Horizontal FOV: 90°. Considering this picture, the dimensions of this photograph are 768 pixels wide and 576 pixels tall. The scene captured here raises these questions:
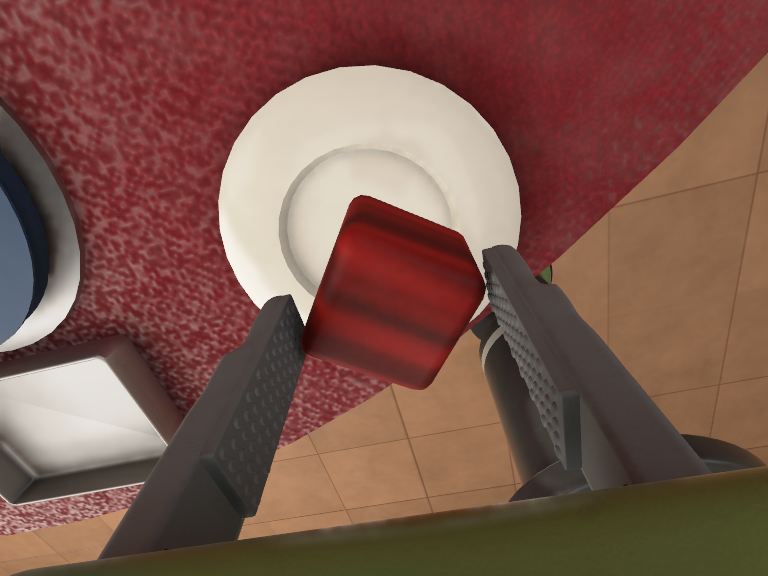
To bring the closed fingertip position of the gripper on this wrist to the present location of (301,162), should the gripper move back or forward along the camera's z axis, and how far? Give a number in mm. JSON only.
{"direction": "forward", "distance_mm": 109}

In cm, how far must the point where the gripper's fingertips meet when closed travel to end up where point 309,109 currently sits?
15.4

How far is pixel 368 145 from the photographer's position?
25.2cm

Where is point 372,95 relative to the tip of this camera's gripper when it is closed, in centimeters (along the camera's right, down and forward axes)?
(-1.0, -11.9, 9.0)

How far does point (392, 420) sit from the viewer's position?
147.5 cm

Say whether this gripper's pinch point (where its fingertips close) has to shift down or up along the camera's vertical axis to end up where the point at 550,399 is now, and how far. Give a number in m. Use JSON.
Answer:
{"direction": "down", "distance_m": 0.022}

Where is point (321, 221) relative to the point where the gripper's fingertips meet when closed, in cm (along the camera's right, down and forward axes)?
(-4.8, -5.0, 13.6)

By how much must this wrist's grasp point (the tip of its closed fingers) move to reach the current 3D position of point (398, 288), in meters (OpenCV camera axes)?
(0.002, -0.001, -0.030)

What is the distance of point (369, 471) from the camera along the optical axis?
161.3 centimetres

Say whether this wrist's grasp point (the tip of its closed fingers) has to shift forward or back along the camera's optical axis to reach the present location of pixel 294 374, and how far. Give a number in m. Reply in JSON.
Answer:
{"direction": "back", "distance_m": 0.019}

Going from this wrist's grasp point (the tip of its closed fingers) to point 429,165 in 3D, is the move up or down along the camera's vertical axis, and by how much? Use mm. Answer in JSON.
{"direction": "up", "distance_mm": 82}

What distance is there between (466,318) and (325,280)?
46mm

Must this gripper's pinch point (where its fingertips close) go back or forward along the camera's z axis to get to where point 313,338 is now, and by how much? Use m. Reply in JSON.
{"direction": "back", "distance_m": 0.020}

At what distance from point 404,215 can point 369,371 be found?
5.8cm

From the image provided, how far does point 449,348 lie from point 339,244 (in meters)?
0.05

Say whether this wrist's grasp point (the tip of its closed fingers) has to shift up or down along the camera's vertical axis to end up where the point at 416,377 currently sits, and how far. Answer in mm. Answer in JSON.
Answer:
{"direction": "down", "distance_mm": 30}

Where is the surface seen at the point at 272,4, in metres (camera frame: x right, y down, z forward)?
(-0.069, -0.176, 0.238)

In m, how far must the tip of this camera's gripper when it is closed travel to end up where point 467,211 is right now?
0.14

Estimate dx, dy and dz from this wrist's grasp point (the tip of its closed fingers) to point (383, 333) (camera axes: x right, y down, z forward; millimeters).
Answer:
(-3, 14, -22)

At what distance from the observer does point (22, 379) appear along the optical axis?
1.237 feet
